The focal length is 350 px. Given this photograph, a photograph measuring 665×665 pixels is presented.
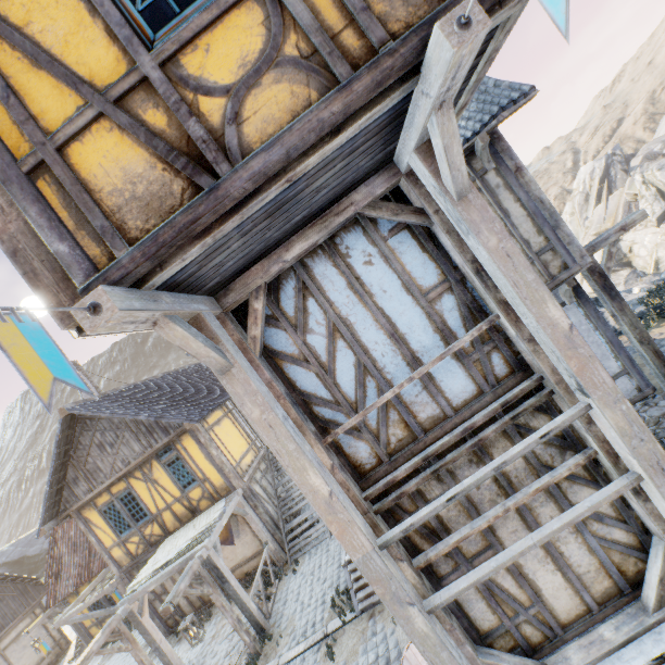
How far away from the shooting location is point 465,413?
13.8 feet

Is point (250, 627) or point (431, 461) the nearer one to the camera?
point (431, 461)

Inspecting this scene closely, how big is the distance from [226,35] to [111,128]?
3.26 ft

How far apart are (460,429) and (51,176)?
437 cm

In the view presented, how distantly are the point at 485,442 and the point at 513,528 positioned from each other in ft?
3.72

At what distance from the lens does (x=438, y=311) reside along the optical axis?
4204 mm

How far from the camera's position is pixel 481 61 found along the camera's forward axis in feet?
9.62

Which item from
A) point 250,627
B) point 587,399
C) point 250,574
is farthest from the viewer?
point 250,574

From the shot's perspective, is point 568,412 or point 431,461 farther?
point 431,461

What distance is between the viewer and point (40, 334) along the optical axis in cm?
165

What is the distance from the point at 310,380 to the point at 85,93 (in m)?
3.28

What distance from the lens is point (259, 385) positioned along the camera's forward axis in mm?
3444

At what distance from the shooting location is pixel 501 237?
317 centimetres

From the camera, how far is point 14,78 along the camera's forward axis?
2.36 metres

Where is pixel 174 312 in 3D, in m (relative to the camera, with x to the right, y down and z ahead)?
(-1.30, -0.17, 2.85)

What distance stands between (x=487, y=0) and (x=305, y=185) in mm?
1658

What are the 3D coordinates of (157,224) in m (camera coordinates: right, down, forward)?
(-1.20, -0.74, 2.38)

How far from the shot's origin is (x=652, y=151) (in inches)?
1239

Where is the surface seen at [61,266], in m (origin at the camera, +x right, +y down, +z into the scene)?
(-1.89, -0.46, 2.42)

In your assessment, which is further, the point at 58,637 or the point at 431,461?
the point at 58,637

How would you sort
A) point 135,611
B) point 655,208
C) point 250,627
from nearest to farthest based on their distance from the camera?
point 135,611, point 250,627, point 655,208

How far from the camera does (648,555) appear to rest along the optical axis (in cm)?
425

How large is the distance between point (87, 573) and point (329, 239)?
20394 mm
